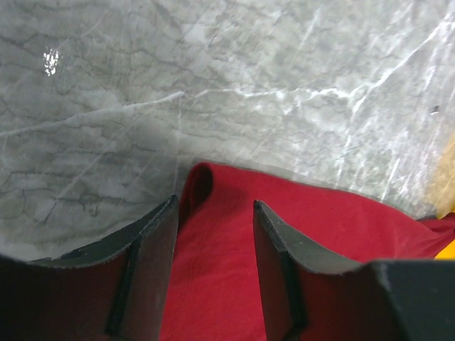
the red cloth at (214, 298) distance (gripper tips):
0.102 meters
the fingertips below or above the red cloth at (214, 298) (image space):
above
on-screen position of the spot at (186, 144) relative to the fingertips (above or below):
above
